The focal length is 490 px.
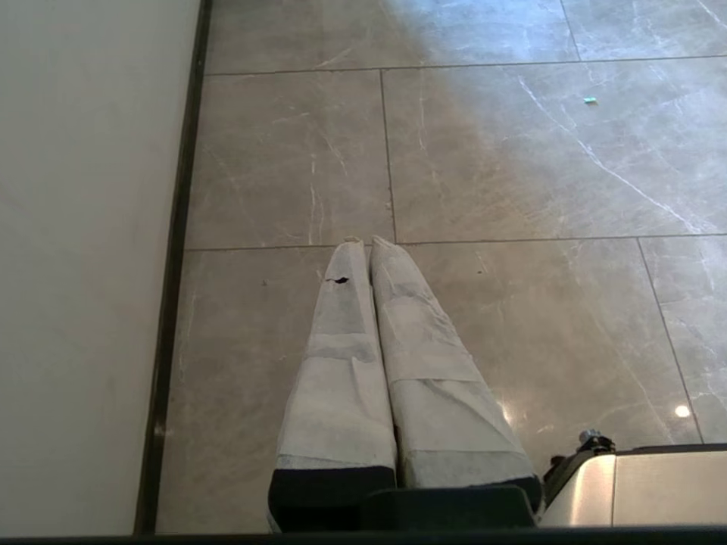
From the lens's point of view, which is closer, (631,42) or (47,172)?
(47,172)

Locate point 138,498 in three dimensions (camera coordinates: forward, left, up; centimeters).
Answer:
(61.0, 28.9, -29.0)

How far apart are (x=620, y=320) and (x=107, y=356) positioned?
2.404 ft

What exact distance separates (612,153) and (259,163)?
2.098 ft

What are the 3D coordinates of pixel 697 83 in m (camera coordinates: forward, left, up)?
(1.022, -0.645, 0.366)

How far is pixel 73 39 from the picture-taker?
50.8 cm

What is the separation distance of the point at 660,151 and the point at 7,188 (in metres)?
1.011

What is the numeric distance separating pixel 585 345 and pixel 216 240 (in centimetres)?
60.8

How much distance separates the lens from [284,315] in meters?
0.775

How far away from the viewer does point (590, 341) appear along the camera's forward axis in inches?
30.76

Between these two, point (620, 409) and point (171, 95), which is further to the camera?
point (171, 95)

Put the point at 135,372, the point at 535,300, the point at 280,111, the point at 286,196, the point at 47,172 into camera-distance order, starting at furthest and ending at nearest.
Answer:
the point at 280,111, the point at 286,196, the point at 535,300, the point at 135,372, the point at 47,172

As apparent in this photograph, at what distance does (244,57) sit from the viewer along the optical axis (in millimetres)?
1015

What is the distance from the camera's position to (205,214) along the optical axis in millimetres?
847

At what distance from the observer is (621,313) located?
80.4 centimetres

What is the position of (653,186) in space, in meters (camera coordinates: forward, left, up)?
(0.911, -0.504, 0.149)

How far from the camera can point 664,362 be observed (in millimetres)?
772

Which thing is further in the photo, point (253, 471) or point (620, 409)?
point (620, 409)

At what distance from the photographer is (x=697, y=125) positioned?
97.7 centimetres

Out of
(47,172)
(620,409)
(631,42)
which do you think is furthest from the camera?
(631,42)

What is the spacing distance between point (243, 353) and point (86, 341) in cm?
26.8

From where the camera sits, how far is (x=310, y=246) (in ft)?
2.724

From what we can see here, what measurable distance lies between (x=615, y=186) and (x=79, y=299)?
86.0 cm
